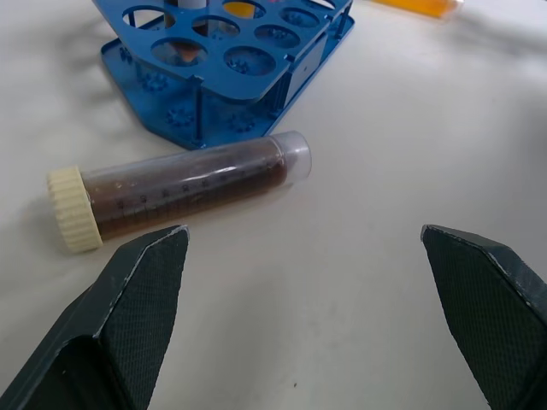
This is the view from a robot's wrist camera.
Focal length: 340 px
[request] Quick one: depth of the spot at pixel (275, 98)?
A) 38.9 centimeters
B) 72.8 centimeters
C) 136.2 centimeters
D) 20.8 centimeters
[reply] D)
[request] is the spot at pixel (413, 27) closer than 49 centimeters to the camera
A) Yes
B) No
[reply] A)
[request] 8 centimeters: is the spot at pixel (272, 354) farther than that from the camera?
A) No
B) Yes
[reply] B)
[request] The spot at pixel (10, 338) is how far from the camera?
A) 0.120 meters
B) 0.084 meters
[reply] A)
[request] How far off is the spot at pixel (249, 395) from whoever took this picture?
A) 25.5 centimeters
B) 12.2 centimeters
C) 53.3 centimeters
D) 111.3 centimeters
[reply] B)
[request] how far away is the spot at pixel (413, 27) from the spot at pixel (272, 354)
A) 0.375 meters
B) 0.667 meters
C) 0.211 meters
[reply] A)
